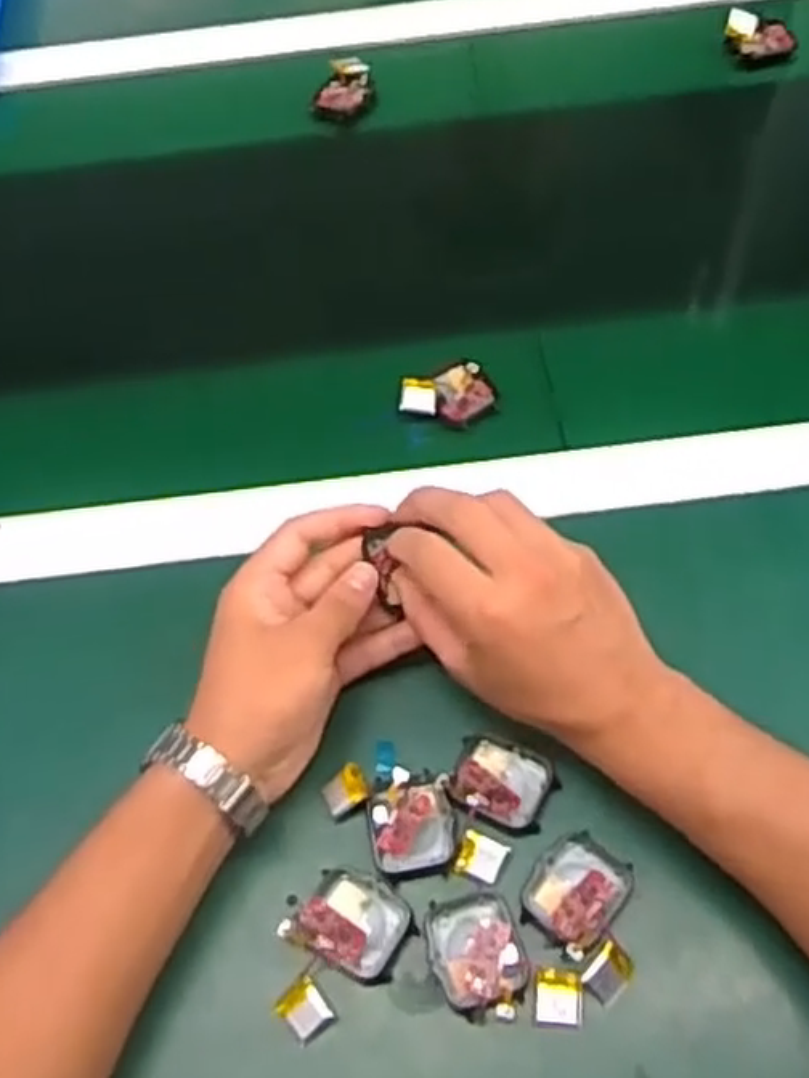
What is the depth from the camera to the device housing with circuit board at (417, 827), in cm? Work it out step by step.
Edge pixels: (412, 777), (412, 876)
True size parallel to the image plane: about 4.6 cm
Apparent size = 876 - 777 = 99 px
Focal length: about 1070 px
Depth = focal length * true size / apparent size = 1070 * 4.6 / 99 = 49.7 cm
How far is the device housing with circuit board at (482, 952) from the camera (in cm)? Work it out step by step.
Edge pixels: (456, 899), (492, 1006)
True size parallel to the image plane: about 4.9 cm
Apparent size = sqrt((492 - 456)^2 + (1006 - 899)^2) = 113 px
Depth = focal length * true size / apparent size = 1070 * 4.9 / 113 = 46.4 cm
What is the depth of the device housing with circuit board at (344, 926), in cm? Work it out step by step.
Edge pixels: (288, 898), (394, 958)
True size parallel to the image plane: about 5.3 cm
Apparent size = sqrt((394 - 288)^2 + (958 - 898)^2) = 122 px
Depth = focal length * true size / apparent size = 1070 * 5.3 / 122 = 46.5 cm
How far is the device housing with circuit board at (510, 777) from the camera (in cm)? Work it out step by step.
Edge pixels: (454, 763), (545, 803)
True size parallel to the image plane: about 4.6 cm
Apparent size = sqrt((545 - 454)^2 + (803 - 763)^2) = 99 px
Depth = focal length * true size / apparent size = 1070 * 4.6 / 99 = 49.7 cm
